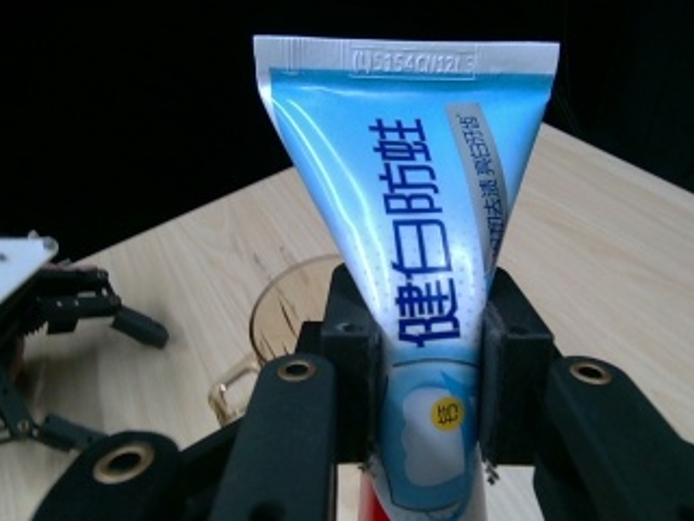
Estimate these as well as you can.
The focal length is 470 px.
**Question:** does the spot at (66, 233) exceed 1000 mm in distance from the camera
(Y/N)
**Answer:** N

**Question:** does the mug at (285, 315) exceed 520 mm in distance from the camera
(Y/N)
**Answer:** N

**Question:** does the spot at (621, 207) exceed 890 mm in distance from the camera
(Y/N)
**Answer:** N

